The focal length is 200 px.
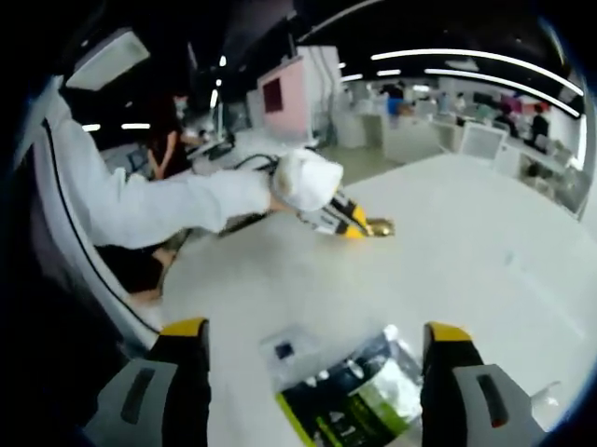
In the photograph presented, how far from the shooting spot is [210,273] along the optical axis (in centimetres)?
34.1

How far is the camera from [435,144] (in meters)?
1.881

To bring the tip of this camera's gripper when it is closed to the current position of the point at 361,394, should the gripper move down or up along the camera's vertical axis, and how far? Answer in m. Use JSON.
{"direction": "down", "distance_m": 0.111}

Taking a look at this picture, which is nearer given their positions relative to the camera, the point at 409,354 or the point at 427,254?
the point at 409,354

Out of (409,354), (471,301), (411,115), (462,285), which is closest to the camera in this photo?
(409,354)

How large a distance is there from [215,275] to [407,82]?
4.547 m

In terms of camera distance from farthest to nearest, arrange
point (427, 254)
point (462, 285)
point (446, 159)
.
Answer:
1. point (446, 159)
2. point (427, 254)
3. point (462, 285)

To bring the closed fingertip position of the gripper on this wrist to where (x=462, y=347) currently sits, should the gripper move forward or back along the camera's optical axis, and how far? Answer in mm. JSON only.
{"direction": "back", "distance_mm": 66}

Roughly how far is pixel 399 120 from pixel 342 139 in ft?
4.207

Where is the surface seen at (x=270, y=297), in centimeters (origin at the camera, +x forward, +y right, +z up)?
(27.9, -6.1, -9.6)

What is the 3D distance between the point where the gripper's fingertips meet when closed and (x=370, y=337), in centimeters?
12.0

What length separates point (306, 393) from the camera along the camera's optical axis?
0.159 metres

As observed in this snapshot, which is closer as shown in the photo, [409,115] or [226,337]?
[226,337]

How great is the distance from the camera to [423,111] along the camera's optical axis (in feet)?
6.982

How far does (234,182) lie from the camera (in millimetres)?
262

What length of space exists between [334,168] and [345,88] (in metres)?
4.095

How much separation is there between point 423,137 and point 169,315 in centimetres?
268.3

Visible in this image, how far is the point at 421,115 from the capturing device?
194.5 cm

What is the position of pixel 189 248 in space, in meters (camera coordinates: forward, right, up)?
(0.425, -0.300, -0.038)

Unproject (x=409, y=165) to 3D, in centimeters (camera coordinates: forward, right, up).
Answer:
(61.8, 35.3, 24.2)

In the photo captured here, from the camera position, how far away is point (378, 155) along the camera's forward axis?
284.9 cm

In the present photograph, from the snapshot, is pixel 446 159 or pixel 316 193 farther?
pixel 446 159

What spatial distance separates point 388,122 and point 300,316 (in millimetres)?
2737

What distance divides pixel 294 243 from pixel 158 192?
10.05 inches

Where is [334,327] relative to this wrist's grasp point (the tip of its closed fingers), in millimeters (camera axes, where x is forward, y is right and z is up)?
(98, 18, -63)

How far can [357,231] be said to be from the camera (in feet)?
1.108

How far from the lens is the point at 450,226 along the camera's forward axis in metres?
0.332
